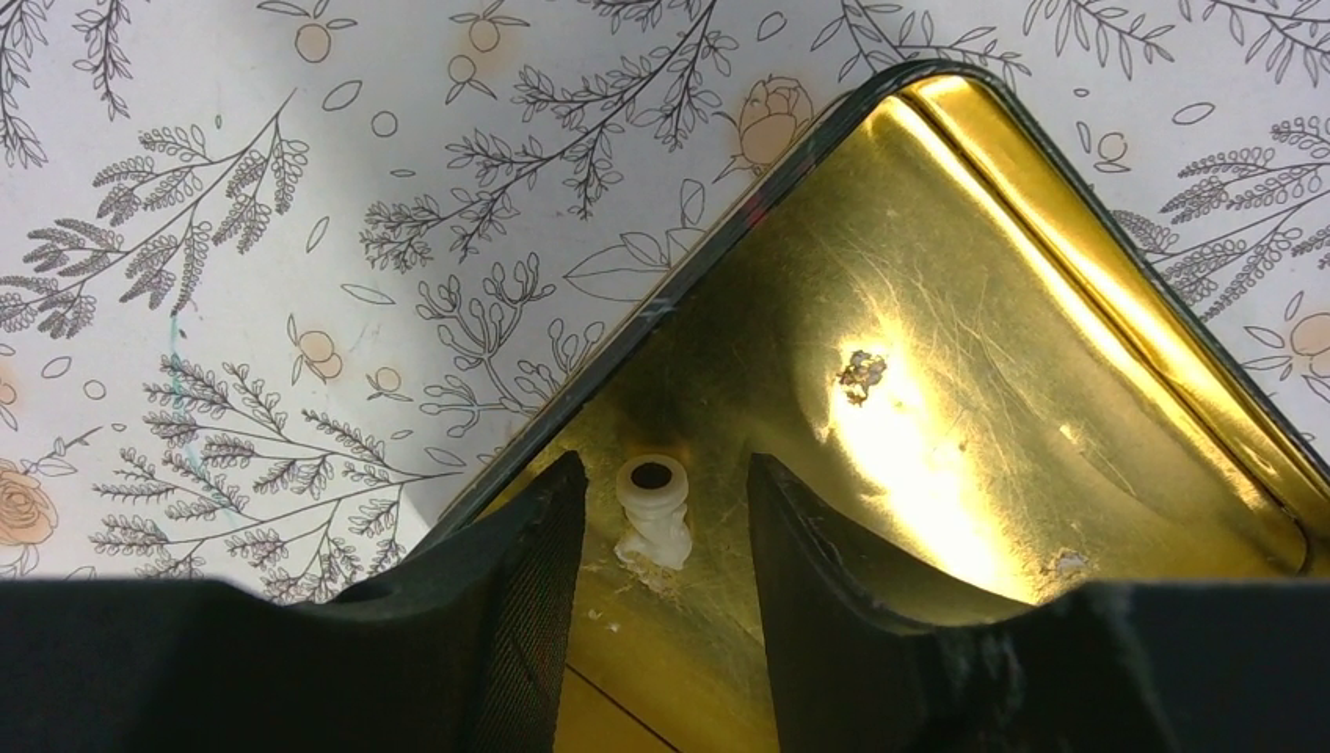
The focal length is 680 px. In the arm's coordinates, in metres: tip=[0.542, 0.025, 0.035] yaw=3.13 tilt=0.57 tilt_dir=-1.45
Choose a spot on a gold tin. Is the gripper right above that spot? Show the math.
Gold tin: at (926, 338)
Going straight down, the gripper lands at: (677, 425)
Offset right in the image ≈ 0.059 m
Offset up in the image ≈ 0.024 m
Image right, in the arm's axes = (cos(yaw), sin(yaw)) = (cos(3.13), sin(3.13)) = (-1.000, 0.012)
Image up, in the arm's axes = (-sin(yaw), cos(yaw)) = (-0.012, -1.000)
Move = offset right × image right + offset up × image up = 0.059 × (-1.000, 0.012) + 0.024 × (-0.012, -1.000) = (-0.059, -0.023) m
Target = tip + move = (0.542, 0.025) + (-0.059, -0.023) = (0.483, 0.002) m
Length of the move = √((-0.059)² + (-0.023)²) = 0.063 m
Lined up (within 0.02 m)? 0.063 ≥ 0.02, so no
